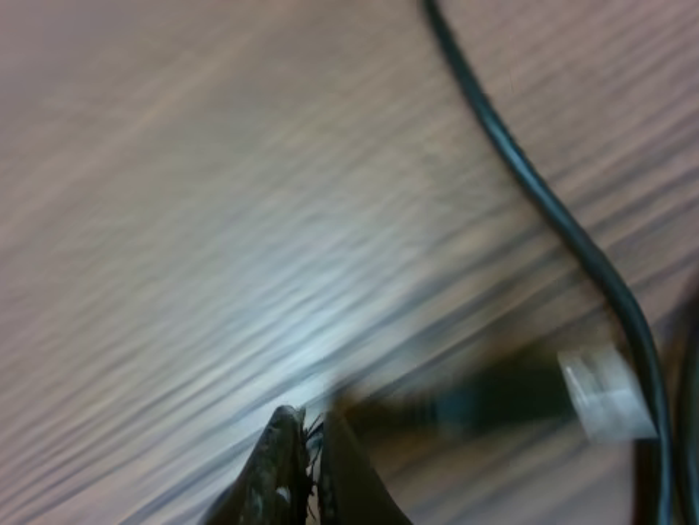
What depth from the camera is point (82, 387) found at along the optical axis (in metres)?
0.140

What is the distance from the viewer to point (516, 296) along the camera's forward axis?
126 millimetres

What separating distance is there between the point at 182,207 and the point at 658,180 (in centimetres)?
13.1

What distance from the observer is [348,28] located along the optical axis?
14.1cm

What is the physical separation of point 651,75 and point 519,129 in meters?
0.035

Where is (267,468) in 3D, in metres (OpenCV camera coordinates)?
(-0.012, 0.030, 0.068)

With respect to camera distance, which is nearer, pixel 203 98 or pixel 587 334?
pixel 587 334

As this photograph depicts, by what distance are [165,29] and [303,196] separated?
0.247ft

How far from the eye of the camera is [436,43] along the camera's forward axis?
0.137 metres

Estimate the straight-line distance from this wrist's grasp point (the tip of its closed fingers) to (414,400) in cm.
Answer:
3.9

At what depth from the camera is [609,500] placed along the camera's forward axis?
0.117m

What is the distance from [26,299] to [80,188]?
0.040 meters

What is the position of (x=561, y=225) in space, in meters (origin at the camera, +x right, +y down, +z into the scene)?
(0.054, -0.010, 0.124)

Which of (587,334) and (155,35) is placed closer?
(587,334)

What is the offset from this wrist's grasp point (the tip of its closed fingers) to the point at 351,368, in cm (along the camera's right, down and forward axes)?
(0.7, -0.6, 3.5)

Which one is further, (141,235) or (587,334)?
(141,235)

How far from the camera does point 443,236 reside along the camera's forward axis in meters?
0.130

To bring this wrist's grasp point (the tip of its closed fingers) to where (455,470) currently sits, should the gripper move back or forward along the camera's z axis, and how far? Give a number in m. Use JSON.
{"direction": "forward", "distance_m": 0.028}

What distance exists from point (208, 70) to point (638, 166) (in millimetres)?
126

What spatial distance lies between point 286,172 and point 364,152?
0.024 meters

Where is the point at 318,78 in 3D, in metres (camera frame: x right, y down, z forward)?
(-0.010, -0.055, 0.141)

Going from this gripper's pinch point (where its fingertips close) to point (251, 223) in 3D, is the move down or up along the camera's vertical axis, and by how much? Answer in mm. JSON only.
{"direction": "up", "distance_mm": 46}

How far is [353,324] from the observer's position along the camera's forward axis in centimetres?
13.1

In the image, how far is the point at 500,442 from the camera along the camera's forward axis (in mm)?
122

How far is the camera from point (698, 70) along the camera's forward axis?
0.126 metres
